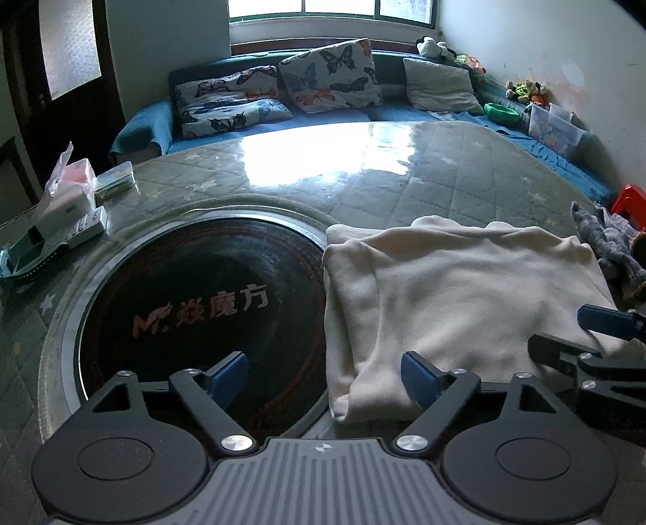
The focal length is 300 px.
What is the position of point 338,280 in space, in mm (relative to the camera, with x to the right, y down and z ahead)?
(9, -2, 196)

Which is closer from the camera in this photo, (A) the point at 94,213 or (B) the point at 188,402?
(B) the point at 188,402

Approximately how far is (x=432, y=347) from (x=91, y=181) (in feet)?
1.47

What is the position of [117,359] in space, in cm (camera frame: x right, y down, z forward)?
(-15.6, 5.7, 18.1)

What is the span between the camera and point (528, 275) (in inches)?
7.88

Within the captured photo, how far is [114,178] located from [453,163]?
49.6 cm

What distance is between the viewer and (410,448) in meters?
0.06

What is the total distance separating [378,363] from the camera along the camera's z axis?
154mm

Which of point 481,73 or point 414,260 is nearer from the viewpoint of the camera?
point 414,260

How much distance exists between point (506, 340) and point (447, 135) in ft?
1.48

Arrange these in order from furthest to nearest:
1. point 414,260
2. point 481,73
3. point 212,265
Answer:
point 481,73 > point 212,265 > point 414,260

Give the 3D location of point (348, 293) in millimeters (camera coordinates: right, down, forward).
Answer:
(15, 6, 189)

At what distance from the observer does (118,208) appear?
31.0cm

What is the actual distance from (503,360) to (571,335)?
0.231 feet

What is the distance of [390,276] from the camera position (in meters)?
0.20

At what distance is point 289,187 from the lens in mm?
323

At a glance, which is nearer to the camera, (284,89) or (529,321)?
(529,321)

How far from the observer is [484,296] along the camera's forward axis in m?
0.19

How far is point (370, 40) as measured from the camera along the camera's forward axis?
5.837 feet

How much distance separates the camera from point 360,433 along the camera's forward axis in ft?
0.50

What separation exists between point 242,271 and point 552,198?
439mm

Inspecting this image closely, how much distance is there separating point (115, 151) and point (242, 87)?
870mm

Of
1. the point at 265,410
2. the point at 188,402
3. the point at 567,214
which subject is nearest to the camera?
the point at 188,402
